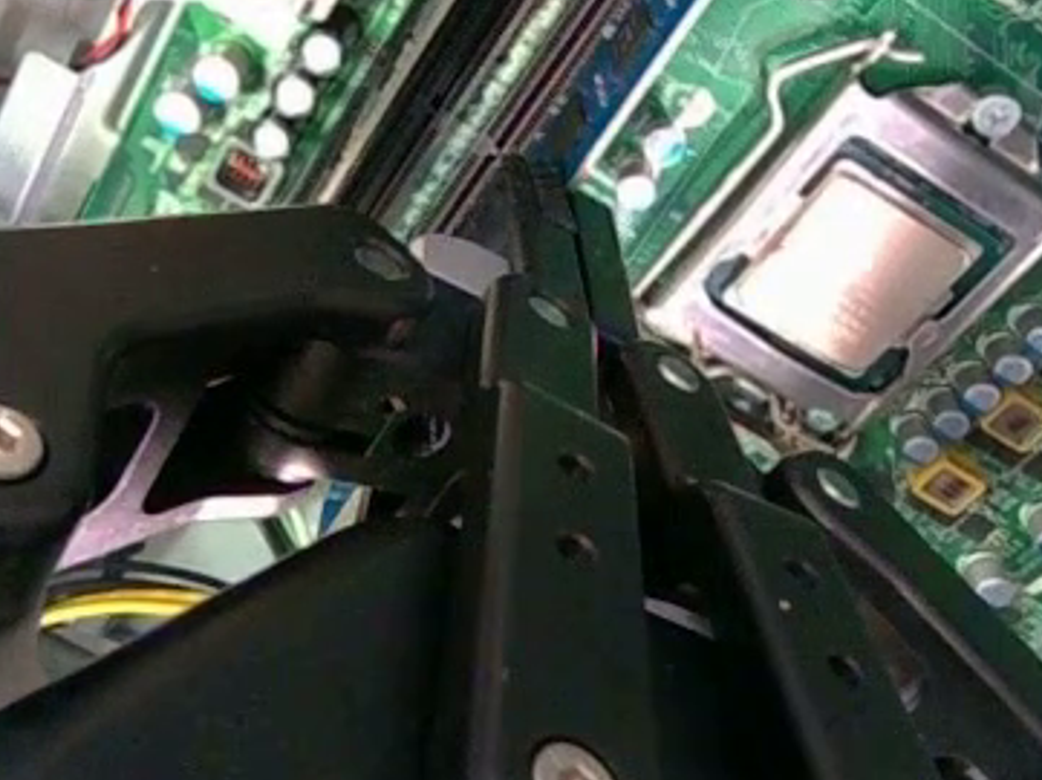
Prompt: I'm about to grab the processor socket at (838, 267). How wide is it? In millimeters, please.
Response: 57 mm

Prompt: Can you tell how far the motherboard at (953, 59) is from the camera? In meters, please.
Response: 0.178 m

